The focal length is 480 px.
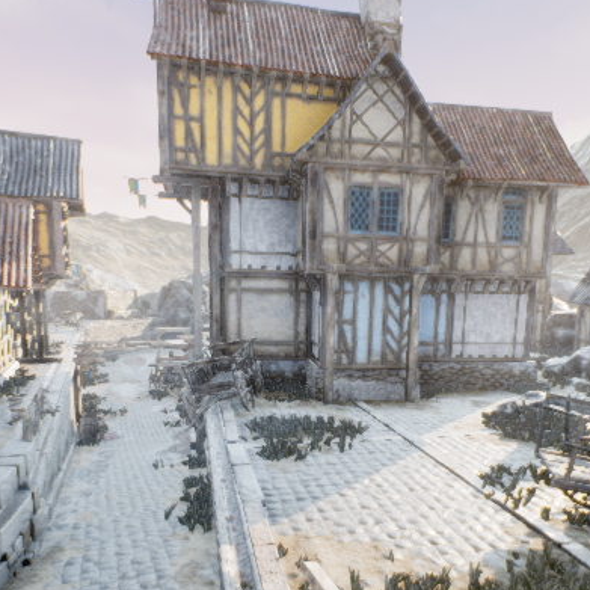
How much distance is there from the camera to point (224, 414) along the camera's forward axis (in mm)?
12377

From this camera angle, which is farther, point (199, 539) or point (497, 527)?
point (199, 539)

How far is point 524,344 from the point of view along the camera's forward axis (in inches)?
677

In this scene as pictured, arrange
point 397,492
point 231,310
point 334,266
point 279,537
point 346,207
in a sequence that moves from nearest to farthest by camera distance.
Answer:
1. point 279,537
2. point 397,492
3. point 334,266
4. point 346,207
5. point 231,310

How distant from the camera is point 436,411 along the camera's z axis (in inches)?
535

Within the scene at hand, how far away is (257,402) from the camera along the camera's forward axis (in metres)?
14.5

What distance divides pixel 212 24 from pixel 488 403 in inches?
578

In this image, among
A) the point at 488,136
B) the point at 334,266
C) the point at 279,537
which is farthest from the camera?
the point at 488,136

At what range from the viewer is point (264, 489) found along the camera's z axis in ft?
25.9

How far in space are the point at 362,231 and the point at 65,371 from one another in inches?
495

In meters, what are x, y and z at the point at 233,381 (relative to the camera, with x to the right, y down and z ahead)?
(-1.73, 2.46, 13.45)

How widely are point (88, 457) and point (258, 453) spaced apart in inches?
429

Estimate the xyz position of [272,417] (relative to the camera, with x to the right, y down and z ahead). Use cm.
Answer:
(-57, 316, 1206)

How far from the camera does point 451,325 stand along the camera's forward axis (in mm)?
16847

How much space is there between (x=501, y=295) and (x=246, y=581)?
48.4ft

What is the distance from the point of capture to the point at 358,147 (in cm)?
1470

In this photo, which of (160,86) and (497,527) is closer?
(497,527)

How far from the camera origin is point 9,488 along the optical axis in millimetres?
7162

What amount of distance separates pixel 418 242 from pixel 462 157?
2586mm

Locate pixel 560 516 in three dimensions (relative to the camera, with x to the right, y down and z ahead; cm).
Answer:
(410, 341, 690)

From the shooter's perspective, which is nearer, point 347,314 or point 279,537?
point 279,537

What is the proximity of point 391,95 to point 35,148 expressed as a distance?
16203 mm

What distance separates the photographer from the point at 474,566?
5535mm
